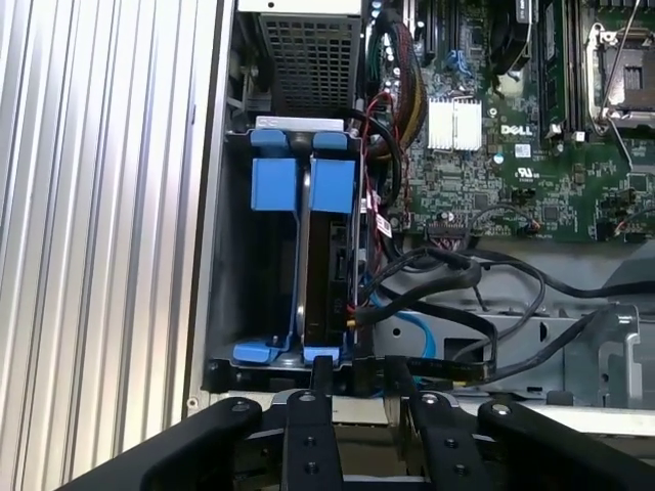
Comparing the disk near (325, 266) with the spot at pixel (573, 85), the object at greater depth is the spot at pixel (573, 85).
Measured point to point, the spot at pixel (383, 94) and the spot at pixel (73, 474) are 0.395 m apart.
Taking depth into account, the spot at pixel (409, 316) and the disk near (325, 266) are 0.075 m apart.
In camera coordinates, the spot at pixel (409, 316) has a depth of 0.245 m.
